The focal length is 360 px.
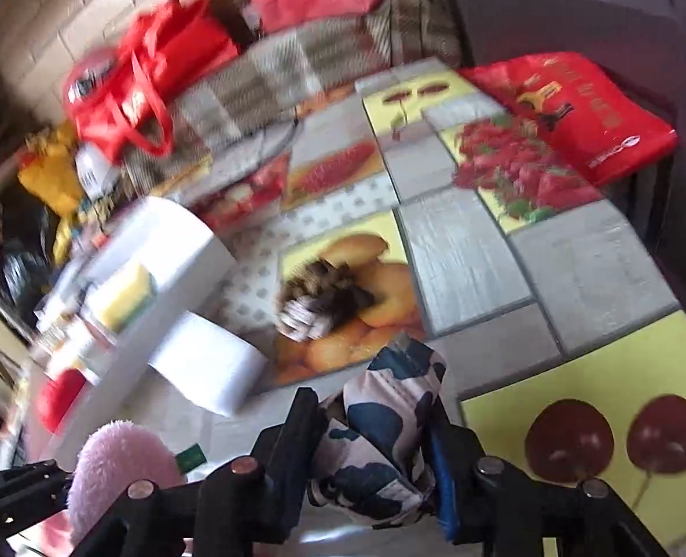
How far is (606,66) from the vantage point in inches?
14.51

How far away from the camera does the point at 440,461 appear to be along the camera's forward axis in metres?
0.075

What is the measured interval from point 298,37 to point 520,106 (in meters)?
0.387

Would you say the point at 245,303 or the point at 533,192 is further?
the point at 245,303

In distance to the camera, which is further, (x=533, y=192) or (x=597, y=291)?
(x=533, y=192)

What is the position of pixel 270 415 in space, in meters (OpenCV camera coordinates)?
(-0.043, 0.078, 0.192)

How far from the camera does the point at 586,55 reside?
0.403 metres

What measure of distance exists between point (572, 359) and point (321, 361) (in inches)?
5.33

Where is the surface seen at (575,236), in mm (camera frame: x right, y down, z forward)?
(129, -26, 168)

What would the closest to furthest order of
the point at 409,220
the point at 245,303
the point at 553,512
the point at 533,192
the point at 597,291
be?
the point at 553,512 → the point at 597,291 → the point at 533,192 → the point at 409,220 → the point at 245,303

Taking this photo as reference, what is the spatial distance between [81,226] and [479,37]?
41.06 inches

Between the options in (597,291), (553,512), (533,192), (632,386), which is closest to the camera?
(553,512)

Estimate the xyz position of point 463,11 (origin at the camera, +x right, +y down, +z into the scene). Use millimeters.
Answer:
(195, -470, 465)

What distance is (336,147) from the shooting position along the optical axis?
36.8 centimetres

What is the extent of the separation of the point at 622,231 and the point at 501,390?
116 millimetres

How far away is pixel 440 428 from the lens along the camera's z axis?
8.7cm

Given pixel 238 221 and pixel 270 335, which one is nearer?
pixel 270 335

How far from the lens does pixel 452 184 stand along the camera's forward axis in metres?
0.247

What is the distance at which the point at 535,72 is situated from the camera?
0.470m

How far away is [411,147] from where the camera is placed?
0.303 metres

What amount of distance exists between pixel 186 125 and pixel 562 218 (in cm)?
70.1

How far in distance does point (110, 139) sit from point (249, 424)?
2.353 feet

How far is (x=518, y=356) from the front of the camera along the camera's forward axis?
149 millimetres
